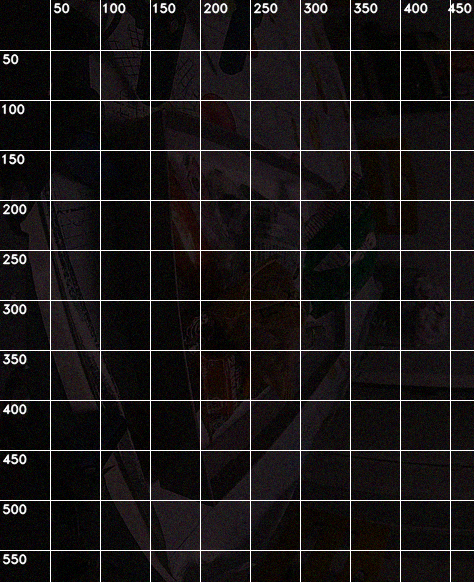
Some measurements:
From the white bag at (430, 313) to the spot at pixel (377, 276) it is 13.3 inches.
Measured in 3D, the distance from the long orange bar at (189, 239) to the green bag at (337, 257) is 6.3 inches.
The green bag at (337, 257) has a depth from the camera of 11.5 inches.
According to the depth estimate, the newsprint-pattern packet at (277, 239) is 9.2 inches from the camera.
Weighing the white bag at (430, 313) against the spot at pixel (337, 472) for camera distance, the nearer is the white bag at (430, 313).
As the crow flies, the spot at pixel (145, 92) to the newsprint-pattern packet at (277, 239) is 5.0 inches.
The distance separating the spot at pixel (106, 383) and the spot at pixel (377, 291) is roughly 30.7 inches.
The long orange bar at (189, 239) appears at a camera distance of 7.0 inches.
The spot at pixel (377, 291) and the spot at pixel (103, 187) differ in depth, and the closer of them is the spot at pixel (103, 187).
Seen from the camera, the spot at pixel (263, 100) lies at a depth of 12.5 inches.
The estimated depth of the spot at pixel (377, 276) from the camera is 62.2 inches.
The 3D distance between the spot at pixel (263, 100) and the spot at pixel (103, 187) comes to 10.1 inches.
